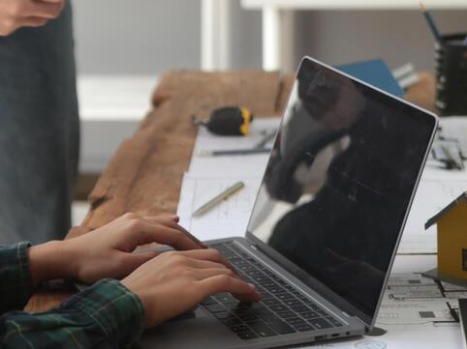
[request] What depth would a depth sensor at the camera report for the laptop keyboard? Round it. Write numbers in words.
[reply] Seven feet.
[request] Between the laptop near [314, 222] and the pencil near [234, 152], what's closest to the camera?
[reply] The laptop.
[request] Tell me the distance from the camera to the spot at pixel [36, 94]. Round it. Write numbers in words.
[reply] Ten feet.
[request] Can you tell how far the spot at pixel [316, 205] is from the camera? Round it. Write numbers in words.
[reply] Seven feet.
